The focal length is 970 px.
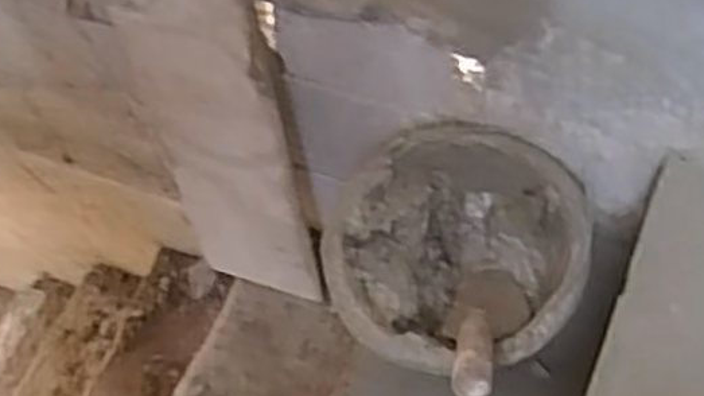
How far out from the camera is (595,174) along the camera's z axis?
957 millimetres

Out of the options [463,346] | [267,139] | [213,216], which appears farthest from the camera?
[213,216]

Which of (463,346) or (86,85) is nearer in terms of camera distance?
(463,346)

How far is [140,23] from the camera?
1074 millimetres

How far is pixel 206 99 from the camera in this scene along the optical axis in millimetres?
1122

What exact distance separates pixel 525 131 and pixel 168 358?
900 mm

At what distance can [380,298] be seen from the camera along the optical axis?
972 mm

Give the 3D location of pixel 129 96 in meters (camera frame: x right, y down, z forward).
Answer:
(-0.284, -0.130, 1.298)

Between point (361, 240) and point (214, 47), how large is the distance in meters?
0.251

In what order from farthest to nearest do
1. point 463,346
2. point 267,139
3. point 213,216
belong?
1. point 213,216
2. point 267,139
3. point 463,346

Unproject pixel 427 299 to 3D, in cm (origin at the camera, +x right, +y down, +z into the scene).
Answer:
(7.7, 10.4, 97.7)

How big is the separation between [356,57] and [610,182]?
0.287 metres

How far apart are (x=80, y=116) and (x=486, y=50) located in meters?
0.734

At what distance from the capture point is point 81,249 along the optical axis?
6.468 ft

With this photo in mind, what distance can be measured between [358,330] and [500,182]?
22.6 centimetres

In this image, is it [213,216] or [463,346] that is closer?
[463,346]

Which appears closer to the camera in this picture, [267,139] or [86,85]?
[267,139]

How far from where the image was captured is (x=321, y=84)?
1069mm

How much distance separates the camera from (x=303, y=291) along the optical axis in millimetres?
1359

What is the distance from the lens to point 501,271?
1037 millimetres

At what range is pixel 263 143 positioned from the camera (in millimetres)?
1130

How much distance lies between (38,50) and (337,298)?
614 mm

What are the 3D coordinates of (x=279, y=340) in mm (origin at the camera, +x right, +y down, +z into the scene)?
(-99, 197, 1346)
